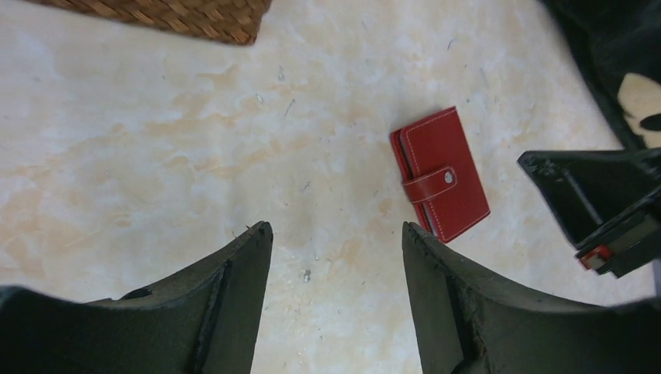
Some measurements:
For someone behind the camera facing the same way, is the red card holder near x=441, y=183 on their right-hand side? yes
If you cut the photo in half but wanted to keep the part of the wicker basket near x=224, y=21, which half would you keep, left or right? left
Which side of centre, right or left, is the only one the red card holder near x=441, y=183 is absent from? left
